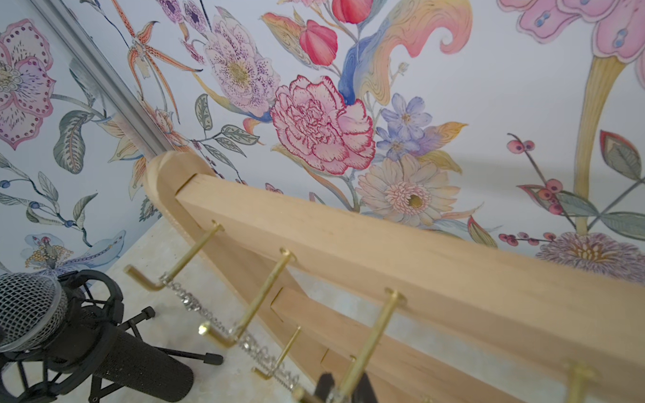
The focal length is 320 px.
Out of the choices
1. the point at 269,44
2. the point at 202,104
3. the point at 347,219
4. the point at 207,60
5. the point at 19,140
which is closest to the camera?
the point at 347,219

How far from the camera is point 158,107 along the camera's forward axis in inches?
23.46

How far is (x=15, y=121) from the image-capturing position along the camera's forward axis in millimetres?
533

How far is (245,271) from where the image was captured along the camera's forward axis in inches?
6.49

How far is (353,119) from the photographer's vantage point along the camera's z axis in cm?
33.4

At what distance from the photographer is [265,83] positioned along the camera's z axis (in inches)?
14.92

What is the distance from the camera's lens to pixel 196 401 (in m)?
0.371

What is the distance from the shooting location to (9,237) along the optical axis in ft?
1.806

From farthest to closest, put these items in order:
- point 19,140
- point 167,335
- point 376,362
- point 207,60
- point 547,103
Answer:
point 19,140
point 167,335
point 207,60
point 547,103
point 376,362

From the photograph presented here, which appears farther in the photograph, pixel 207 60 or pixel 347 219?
pixel 207 60

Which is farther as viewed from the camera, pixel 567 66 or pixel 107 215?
pixel 107 215

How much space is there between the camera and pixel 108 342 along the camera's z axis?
253 mm

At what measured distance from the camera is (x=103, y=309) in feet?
0.883

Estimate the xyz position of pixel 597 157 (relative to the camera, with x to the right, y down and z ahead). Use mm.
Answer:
(202, -30, 221)

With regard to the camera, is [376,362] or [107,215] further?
[107,215]

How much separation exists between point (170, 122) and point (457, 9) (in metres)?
0.541

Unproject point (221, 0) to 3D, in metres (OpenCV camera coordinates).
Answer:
(-0.100, -0.188, 0.334)

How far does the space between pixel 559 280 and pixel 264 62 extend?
354mm

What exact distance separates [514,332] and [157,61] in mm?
553

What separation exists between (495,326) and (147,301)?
1.869 feet

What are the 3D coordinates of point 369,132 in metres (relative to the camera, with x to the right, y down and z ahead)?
(0.050, -0.067, 0.333)

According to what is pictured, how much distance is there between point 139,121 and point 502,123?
0.636 metres

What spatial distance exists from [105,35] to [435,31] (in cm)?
52.5
